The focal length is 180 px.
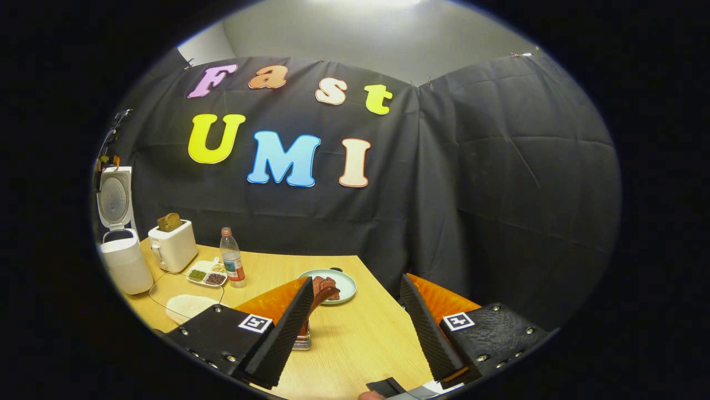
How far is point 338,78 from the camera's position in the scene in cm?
88.1

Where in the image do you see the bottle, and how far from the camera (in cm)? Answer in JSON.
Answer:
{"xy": [231, 265], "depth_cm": 38.8}

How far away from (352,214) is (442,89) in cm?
110.2

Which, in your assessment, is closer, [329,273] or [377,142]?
[329,273]

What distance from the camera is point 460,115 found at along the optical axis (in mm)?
742

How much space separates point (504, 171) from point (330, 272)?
0.822 metres

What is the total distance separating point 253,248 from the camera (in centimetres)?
78.2

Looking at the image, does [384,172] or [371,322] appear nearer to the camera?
[371,322]

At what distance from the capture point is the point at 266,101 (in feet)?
2.391

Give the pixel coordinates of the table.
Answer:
(360, 339)

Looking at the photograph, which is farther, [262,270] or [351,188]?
[351,188]

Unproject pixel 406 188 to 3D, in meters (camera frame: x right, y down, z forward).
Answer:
(0.275, -0.093, 0.964)

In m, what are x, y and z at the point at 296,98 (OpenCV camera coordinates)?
(-0.337, -0.662, 0.795)

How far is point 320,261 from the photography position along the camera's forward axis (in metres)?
0.717

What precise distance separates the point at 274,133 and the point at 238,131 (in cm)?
19.9

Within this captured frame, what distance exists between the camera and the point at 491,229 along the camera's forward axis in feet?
1.885

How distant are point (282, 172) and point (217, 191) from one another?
1.223 feet

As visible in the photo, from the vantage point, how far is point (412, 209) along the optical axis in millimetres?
905

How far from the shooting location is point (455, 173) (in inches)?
30.79
